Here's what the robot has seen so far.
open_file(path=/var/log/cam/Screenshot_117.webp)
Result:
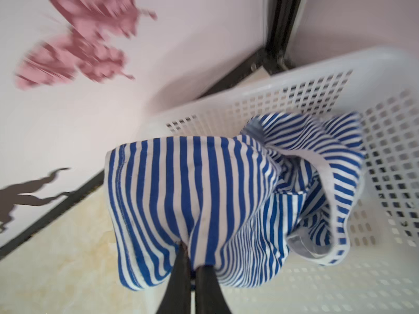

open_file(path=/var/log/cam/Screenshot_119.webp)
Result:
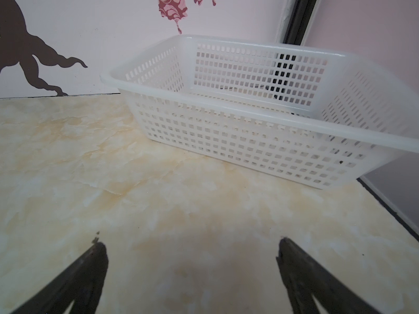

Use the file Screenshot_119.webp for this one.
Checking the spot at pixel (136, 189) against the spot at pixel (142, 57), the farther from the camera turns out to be the spot at pixel (142, 57).
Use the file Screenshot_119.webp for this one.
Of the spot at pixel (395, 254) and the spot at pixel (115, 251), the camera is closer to the spot at pixel (115, 251).
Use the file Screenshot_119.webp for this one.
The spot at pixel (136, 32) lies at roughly 39.1 centimetres from the camera.
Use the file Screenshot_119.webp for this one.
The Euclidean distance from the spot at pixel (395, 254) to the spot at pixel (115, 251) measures 28.4 centimetres.
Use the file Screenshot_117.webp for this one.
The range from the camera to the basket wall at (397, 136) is 22.8 centimetres.
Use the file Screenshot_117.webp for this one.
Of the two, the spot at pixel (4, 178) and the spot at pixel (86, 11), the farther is the spot at pixel (4, 178).
